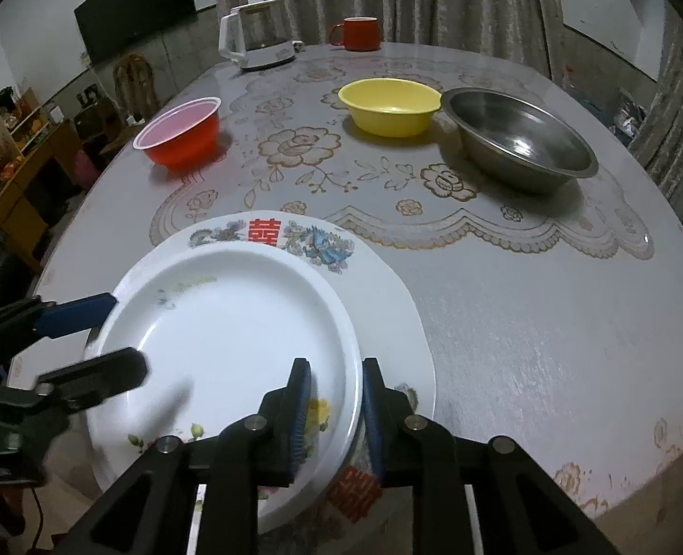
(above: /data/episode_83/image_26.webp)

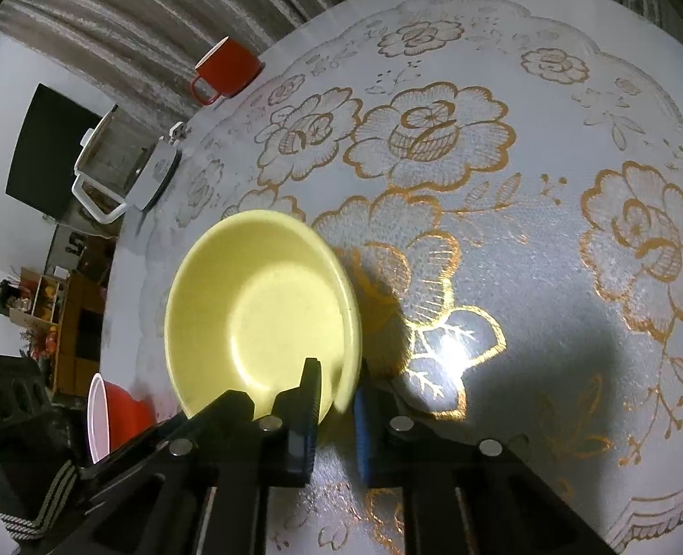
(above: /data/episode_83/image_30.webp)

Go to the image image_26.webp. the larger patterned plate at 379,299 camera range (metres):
0.14
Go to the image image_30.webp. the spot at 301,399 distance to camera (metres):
0.09
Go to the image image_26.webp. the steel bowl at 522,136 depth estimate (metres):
0.26
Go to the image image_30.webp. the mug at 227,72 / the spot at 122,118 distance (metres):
1.59
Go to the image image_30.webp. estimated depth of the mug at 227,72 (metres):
0.35
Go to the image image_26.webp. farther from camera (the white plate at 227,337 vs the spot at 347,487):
white plate at 227,337
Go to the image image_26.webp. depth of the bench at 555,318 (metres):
0.16
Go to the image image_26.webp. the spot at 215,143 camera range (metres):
0.30
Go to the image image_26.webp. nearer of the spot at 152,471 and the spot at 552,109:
spot at 152,471
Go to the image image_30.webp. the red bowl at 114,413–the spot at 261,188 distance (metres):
0.25
